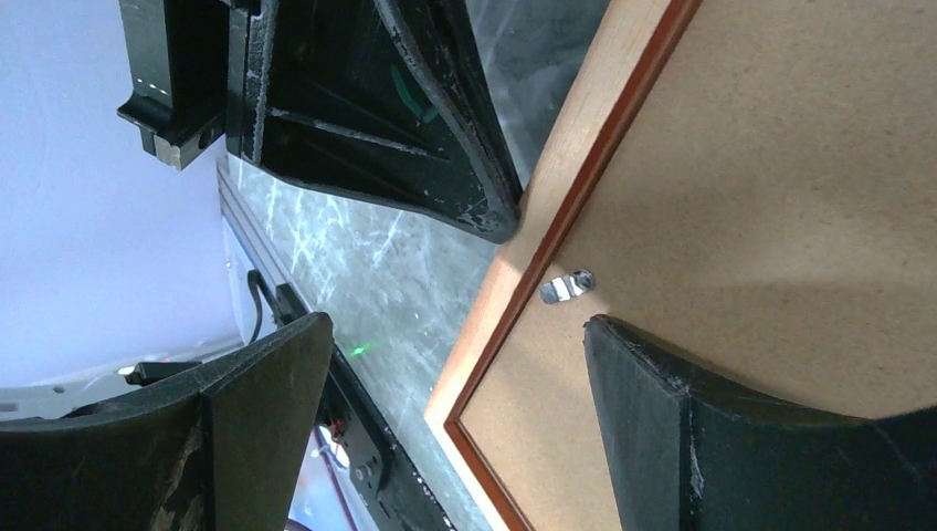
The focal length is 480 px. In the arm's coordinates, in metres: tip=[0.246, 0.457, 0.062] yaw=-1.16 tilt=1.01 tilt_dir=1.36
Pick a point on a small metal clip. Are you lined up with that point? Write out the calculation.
Small metal clip: pixel (567, 287)
Spot straight below the gripper: (541, 295)
Error right in the picture ≈ 0.012 m
Error up in the picture ≈ 0.007 m
Picture right, in the arm's axes = (cos(yaw), sin(yaw)) = (cos(-1.16), sin(-1.16)) = (0.399, -0.917)
Picture up, in the arm's axes = (-sin(yaw), cos(yaw)) = (0.917, 0.399)
Move = error right · picture right + error up · picture up = 0.012 · (0.399, -0.917) + 0.007 · (0.917, 0.399) = (0.011, -0.008) m
Goal = tip + move = (0.246, 0.457) + (0.011, -0.008) = (0.257, 0.449) m
Length of the move = √(0.011² + (-0.008)²) = 0.014 m
Lined up (within 0.02 m)? 0.014 < 0.02, so yes
